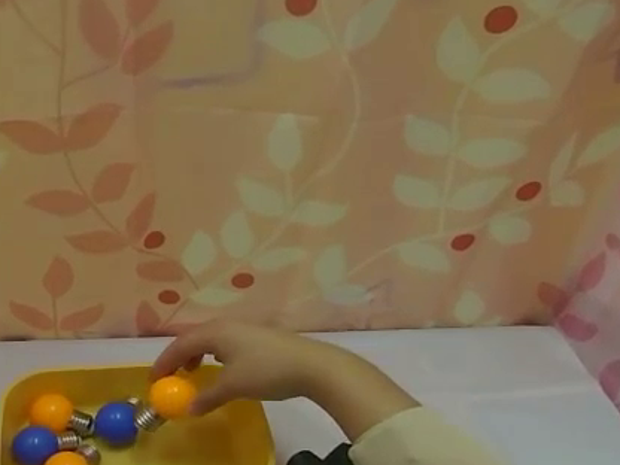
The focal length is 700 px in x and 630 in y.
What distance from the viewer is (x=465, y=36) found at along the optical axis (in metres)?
0.657

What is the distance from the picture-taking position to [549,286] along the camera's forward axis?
91.8 cm

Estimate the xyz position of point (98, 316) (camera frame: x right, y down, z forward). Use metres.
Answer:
(-0.234, 0.103, 0.756)

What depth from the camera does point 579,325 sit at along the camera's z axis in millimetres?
887

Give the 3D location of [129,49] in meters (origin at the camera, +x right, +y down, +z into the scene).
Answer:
(-0.147, -0.168, 0.573)

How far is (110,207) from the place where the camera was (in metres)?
0.663

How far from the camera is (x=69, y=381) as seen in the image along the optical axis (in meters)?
0.658

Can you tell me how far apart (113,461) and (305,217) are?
0.330 m

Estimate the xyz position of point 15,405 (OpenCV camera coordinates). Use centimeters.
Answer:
(-27.7, 18.3, 61.8)

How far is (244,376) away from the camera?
546 mm

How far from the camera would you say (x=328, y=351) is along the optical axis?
0.531 m

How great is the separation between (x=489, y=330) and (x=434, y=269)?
0.414 ft

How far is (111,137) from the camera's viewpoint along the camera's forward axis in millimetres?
616

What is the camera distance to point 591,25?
66.9cm
